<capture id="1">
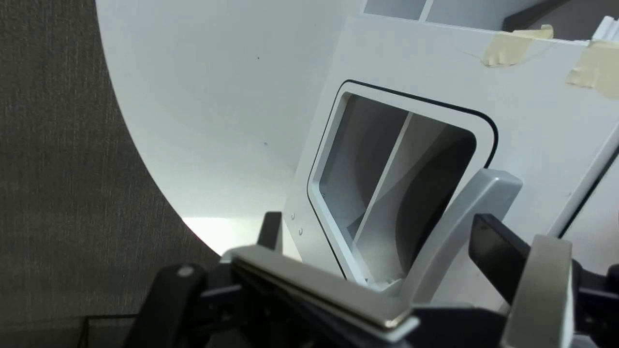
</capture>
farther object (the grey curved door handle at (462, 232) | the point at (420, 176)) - the point at (420, 176)
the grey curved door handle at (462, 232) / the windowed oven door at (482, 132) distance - 2.4 in
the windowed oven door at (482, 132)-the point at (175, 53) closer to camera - the windowed oven door at (482, 132)
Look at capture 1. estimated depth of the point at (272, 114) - 18.4 in
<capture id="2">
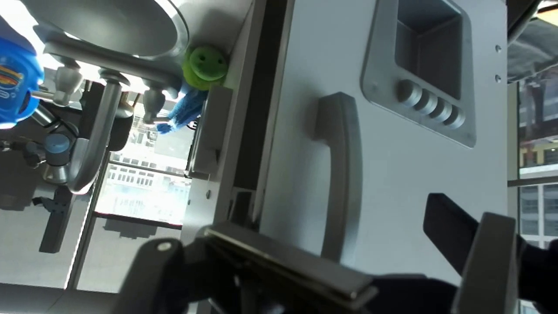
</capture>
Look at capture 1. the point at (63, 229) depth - 49.2 in
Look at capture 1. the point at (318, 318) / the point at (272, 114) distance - 15.9 in
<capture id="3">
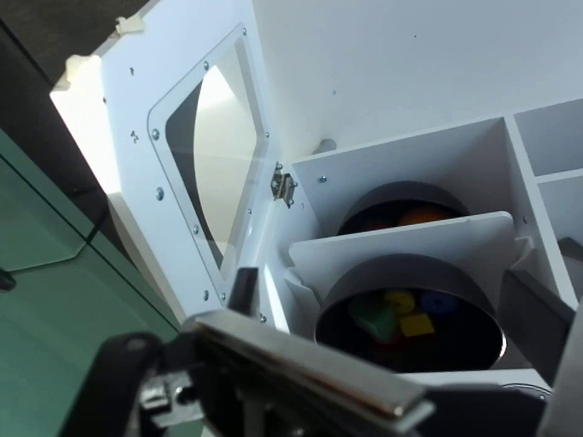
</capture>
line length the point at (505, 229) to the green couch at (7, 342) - 74.6 in
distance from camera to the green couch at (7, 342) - 67.8 in
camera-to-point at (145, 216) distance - 9.6 in
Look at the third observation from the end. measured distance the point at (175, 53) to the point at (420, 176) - 11.9 in
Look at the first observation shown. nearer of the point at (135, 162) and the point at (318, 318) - the point at (318, 318)
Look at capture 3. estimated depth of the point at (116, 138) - 8.5 in
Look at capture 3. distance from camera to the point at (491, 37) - 19.0 in
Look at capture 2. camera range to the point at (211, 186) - 9.0 in
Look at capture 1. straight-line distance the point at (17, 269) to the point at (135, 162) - 23.5 in
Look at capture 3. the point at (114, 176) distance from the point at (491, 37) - 17.1 in
